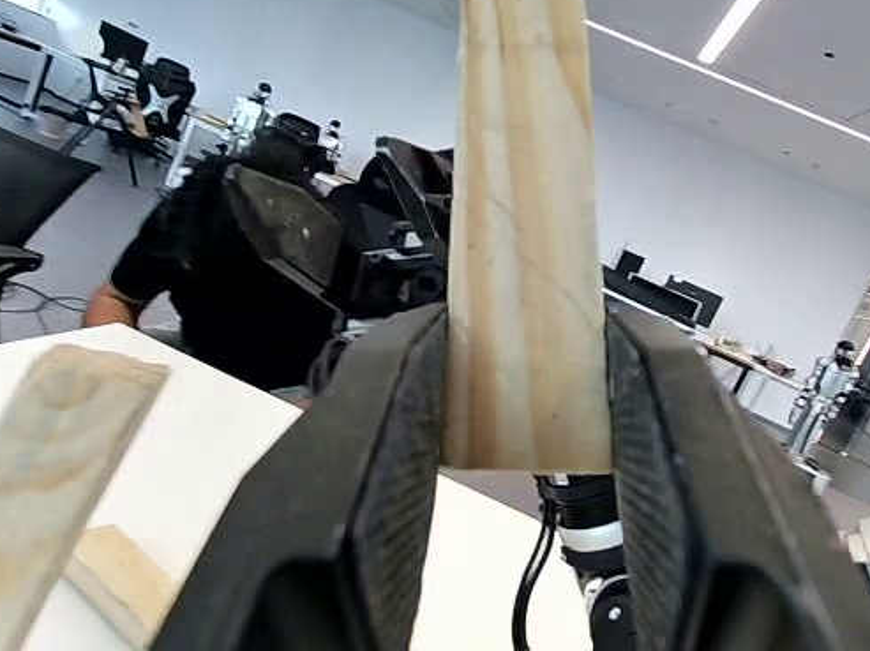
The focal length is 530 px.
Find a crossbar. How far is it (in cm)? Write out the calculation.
Position in the image: (523, 157)
Edges: (456, 160), (593, 160)
Size in the image = 593 − 456 = 137 px
Physical size ≈ 2.6 cm
Distance = focal length × physical size / size in the image = 530 × 2.6 / 137 = 10.1 cm
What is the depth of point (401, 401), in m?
0.07
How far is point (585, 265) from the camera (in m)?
0.10
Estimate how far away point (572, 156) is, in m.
0.10
